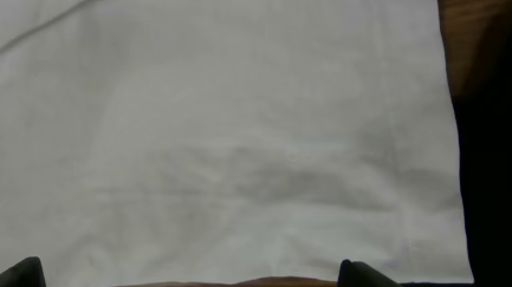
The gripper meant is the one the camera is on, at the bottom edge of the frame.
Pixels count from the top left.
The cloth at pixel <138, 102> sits 131mm from the gripper's fingertips.
